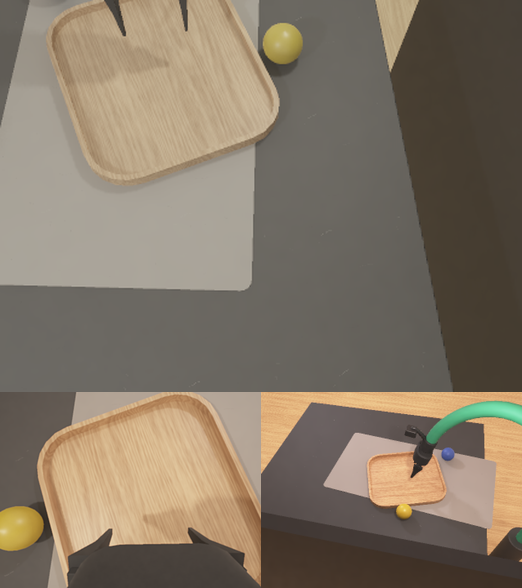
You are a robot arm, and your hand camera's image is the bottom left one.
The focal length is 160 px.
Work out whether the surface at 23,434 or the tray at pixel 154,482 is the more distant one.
the surface at 23,434
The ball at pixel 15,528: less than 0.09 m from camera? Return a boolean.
false
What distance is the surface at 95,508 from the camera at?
approx. 0.238 m
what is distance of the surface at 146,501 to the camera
approx. 0.229 m
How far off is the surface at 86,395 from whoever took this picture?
approx. 0.270 m
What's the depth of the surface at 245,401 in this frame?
approx. 0.231 m
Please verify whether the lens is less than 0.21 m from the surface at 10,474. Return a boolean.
false
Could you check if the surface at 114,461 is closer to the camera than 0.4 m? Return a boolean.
true
